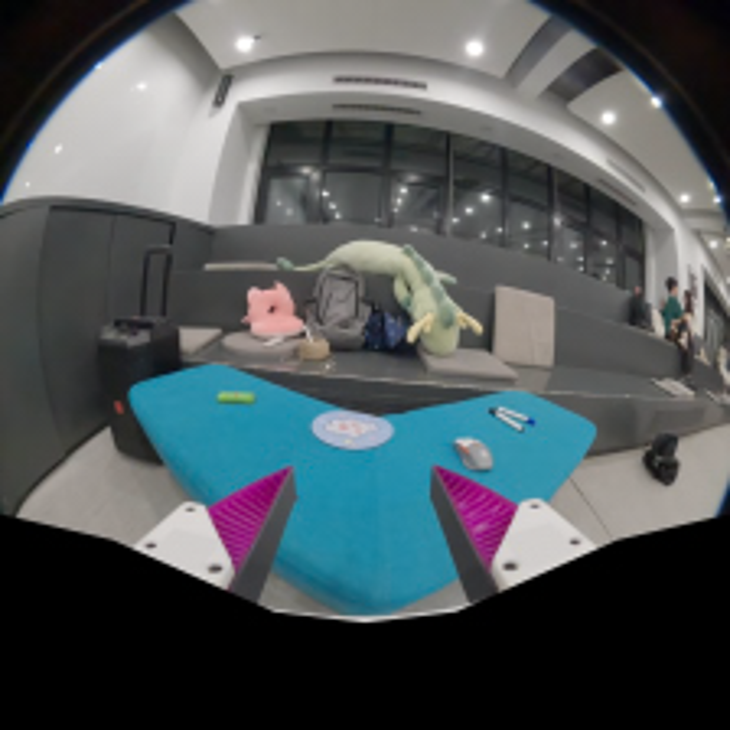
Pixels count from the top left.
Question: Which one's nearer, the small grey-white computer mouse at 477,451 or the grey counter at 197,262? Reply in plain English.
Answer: The small grey-white computer mouse is the nearer one.

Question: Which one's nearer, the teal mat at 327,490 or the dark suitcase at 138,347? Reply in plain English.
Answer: The teal mat is the nearer one.

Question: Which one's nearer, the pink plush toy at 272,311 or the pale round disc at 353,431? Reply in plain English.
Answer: The pale round disc is the nearer one.

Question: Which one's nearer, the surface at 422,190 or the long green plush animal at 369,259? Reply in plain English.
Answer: The long green plush animal at 369,259 is the nearer one.

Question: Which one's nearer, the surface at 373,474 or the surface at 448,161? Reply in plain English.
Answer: The surface at 373,474 is the nearer one.

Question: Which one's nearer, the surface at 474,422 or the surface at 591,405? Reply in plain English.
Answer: The surface at 474,422 is the nearer one.

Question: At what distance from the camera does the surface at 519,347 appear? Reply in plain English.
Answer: Depth: 155.9 cm.

